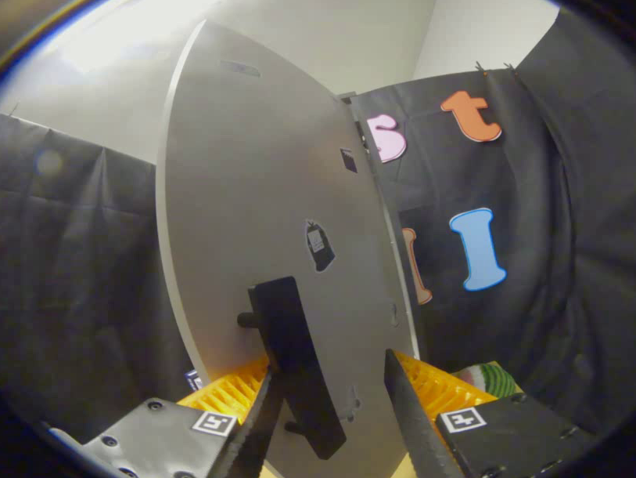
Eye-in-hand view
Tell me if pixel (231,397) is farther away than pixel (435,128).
No
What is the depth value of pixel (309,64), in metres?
1.598
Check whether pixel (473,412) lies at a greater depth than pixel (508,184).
No
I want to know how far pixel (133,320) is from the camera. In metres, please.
0.692
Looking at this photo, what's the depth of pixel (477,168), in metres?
0.715
